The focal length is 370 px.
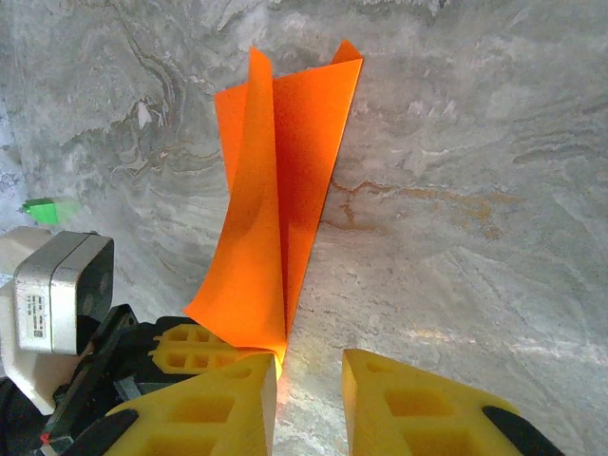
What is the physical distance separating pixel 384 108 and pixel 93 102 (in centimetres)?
30.8

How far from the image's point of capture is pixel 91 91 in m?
0.33

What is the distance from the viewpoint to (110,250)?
17.6 cm

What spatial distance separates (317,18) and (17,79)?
593 mm

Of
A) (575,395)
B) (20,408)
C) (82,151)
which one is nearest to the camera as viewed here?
(575,395)

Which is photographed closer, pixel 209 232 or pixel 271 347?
pixel 271 347

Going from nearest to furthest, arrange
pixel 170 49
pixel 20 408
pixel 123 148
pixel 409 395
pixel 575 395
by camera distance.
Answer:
pixel 409 395
pixel 575 395
pixel 20 408
pixel 170 49
pixel 123 148

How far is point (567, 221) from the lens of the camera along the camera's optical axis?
0.322 ft

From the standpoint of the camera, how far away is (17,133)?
2.036 feet

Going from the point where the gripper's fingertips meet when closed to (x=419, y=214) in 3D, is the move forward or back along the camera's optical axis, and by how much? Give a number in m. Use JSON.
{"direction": "forward", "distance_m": 0.035}

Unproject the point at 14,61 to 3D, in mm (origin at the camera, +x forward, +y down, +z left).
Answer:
(526, -239, 416)

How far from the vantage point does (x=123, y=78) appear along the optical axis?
0.915 feet

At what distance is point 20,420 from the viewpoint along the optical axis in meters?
0.17

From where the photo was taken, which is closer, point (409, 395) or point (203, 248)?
point (409, 395)

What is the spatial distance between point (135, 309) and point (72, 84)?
0.23 meters

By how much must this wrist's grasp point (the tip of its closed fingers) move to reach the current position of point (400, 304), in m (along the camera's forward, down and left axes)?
(0.048, -0.006, -0.035)

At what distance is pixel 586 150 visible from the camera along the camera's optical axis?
0.09 metres

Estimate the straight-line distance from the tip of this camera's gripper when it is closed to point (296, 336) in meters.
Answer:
0.10

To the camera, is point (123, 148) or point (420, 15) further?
point (123, 148)

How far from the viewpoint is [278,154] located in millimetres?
163

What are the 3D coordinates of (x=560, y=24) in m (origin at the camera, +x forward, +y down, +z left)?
(0.091, -0.051, -0.063)

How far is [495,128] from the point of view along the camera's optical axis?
106 millimetres

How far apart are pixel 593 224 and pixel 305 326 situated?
0.414 ft

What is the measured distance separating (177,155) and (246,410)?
20.8 centimetres

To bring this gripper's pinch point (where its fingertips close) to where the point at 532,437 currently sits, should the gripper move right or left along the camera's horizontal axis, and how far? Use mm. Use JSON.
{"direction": "right", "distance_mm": 33}

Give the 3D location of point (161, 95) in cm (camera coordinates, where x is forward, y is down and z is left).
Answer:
(24.0, -8.7, 9.3)

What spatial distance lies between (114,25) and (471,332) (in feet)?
1.01
